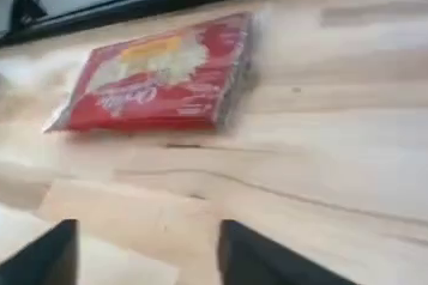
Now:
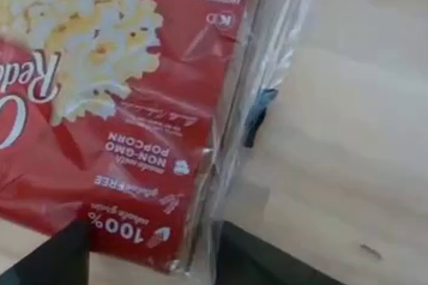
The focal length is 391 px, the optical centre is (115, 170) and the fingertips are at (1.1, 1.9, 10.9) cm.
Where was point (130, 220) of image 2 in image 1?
[194, 106]
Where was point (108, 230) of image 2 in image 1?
[186, 113]
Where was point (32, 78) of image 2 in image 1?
[158, 80]
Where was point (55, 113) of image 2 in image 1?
[166, 82]
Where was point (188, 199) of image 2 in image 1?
[218, 94]
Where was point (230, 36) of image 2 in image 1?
[231, 43]
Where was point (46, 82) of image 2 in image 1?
[163, 79]
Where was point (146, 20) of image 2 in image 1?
[202, 51]
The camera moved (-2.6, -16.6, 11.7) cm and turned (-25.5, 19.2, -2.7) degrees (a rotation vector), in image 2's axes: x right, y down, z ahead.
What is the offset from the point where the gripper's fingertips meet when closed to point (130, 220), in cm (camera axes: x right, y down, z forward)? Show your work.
Match in image 1: (194, 106)
Lens distortion: small
Corrected for the turn = (194, 106) rotated by (25.5, -19.2, 2.7) degrees = (70, -99)
Shift in y = -99 - 220 = -319 px
Pixels from centre = -99 - 170 = -269 px
Depth = (focal length · move down - pixels from centre · move ahead) / shift = (391 · (-16.6) - (-269) · 11.7) / (-319) = (-6490.6 - (-3147.3)) / (-319) = -3343.3 / (-319) = 10.5 cm
Right of the camera = (x - centre x) · depth / focal length = (130 - 115) · 10.5 / 391 = 0.4 cm
Down from the camera = (y - centre y) · depth / focal length = (220 - 170) · 10.5 / 391 = 1.3 cm
From the fingertips = (right, down, depth) - fingertips = (0.4, 1.3, 10.5) - (1.1, 1.9, 10.9) = (-0.7, -0.6, -0.4) cm
Between the fingers? yes
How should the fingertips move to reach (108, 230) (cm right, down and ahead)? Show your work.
Match in image 1: (186, 113)
Lens distortion: small
Corrected for the turn = (186, 113) rotated by (25.5, -19.2, 2.7) degrees = (60, -91)
Shift in y = -91 - 230 = -321 px
Pixels from centre = -91 - 170 = -261 px
Depth = (focal length · move down - pixels from centre · move ahead) / shift = (391 · (-16.6) - (-261) · 11.7) / (-321) = (-6490.6 - (-3053.7)) / (-321) = -3436.9 / (-321) = 10.7 cm
Right of the camera = (x - centre x) · depth / focal length = (108 - 115) · 10.7 / 391 = -0.2 cm
Down from the camera = (y - centre y) · depth / focal length = (230 - 170) · 10.7 / 391 = 1.6 cm
From the fingertips = (right, down, depth) - fingertips = (-0.2, 1.6, 10.7) - (1.1, 1.9, 10.9) = (-1.3, -0.3, -0.2) cm
Between the fingers? yes
